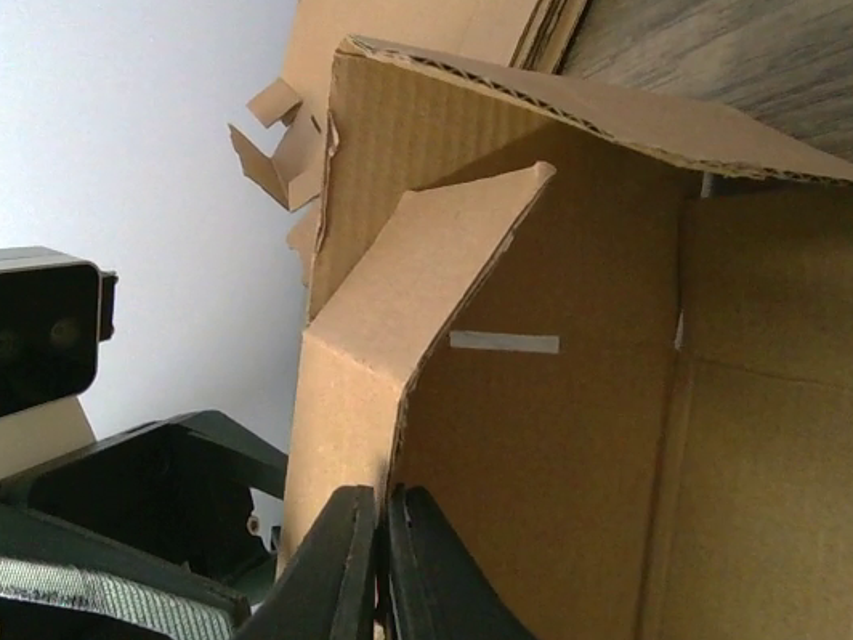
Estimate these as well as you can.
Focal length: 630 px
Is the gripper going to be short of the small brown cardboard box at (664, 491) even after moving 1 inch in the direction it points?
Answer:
yes
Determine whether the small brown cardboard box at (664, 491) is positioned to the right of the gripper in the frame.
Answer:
yes
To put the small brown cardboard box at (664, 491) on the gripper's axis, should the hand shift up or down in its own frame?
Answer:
down
